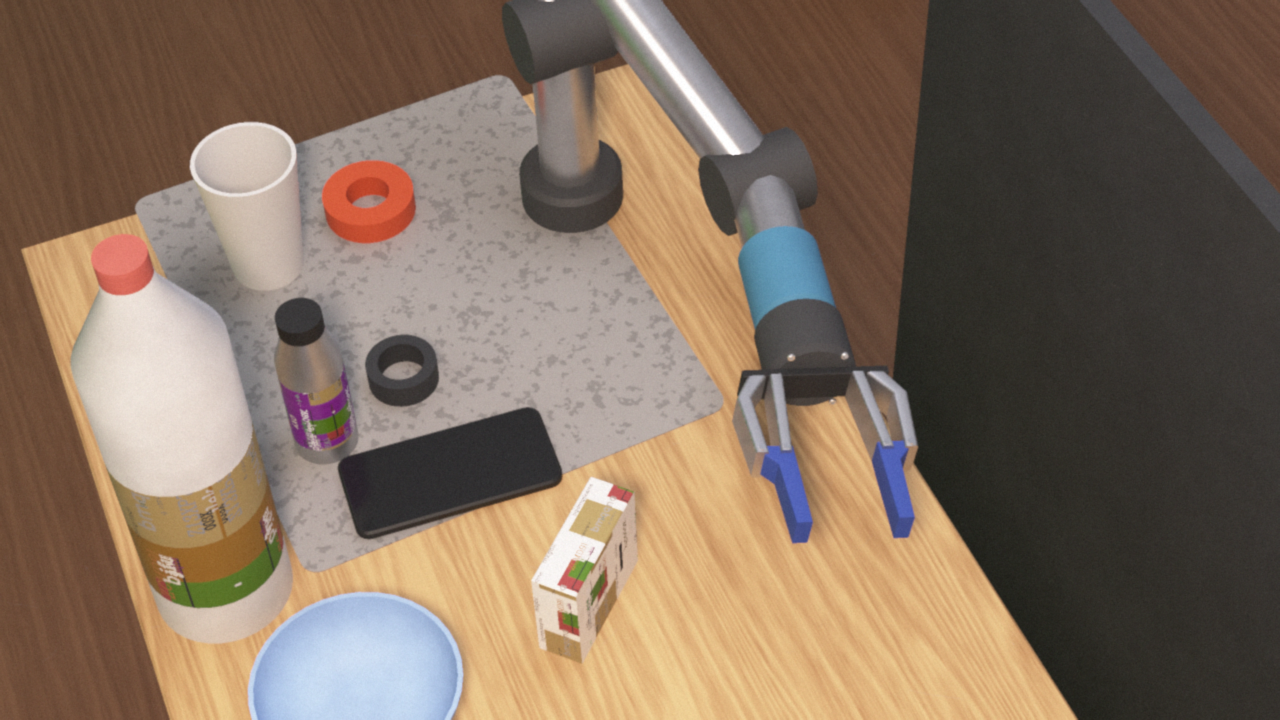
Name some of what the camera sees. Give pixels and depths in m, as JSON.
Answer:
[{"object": "cup", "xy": [260, 215], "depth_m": 1.455}, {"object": "bottle", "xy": [314, 384], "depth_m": 1.357}]

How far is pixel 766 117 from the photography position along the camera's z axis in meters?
2.759

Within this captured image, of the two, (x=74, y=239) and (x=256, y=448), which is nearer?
(x=256, y=448)

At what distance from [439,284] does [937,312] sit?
62.1 centimetres

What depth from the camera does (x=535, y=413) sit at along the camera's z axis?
1432mm

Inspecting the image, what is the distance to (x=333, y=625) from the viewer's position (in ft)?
4.292

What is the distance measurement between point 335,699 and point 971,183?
0.782 m

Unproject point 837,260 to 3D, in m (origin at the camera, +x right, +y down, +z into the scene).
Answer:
(0.242, -0.122, 2.593)

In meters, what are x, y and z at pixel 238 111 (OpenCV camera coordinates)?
(-0.530, -0.328, 2.796)

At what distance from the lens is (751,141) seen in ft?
4.670

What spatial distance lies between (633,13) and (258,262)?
321 millimetres

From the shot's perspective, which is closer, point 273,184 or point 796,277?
point 796,277

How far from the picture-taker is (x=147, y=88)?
2.831 meters

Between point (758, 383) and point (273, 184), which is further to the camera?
point (273, 184)

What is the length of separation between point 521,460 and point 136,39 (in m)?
1.685

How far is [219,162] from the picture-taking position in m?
1.489

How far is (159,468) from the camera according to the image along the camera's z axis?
119.4cm

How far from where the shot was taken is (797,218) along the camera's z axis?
1396 mm
